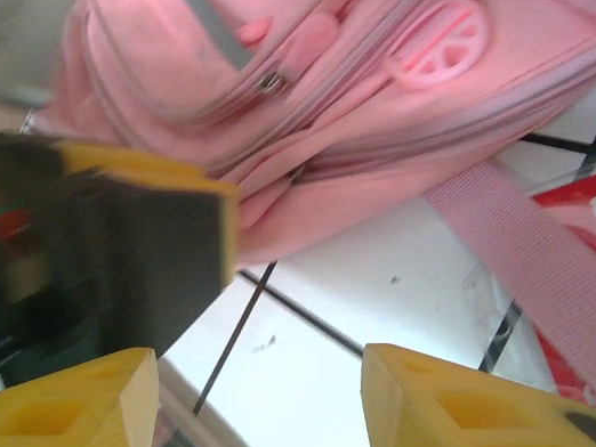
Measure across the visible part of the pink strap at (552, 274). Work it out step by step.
Real size ≈ 2.6 cm
Endpoints: (519, 304), (586, 246)
Apparent size = √((586 - 519)² + (304 - 246)²) = 89 px
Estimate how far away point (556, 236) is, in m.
0.14
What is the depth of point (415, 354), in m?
0.08
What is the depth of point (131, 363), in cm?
8.1
